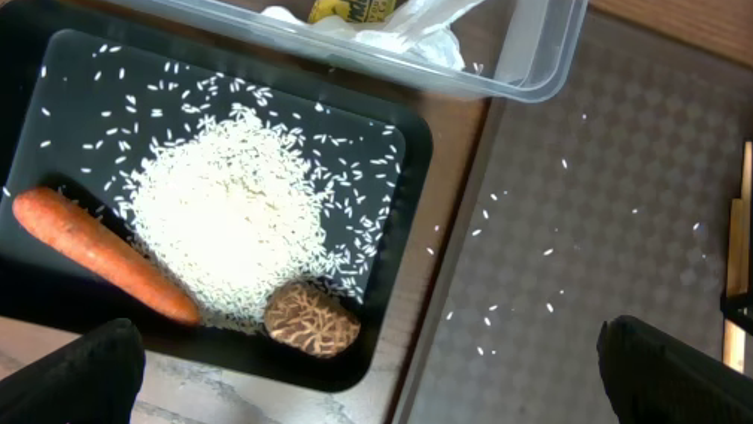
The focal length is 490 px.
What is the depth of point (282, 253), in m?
0.336
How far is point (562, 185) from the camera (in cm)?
35.7
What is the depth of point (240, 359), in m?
0.322
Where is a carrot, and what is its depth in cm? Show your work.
Location: (52, 218)
Endpoints: (18, 196), (199, 317)
Apparent size = √((199 - 18)² + (317 - 196)²) = 218 px
Real size ≈ 13.4 cm
Depth = focal length × real size / apparent size = 490 × 13.4 / 218 = 30.1 cm
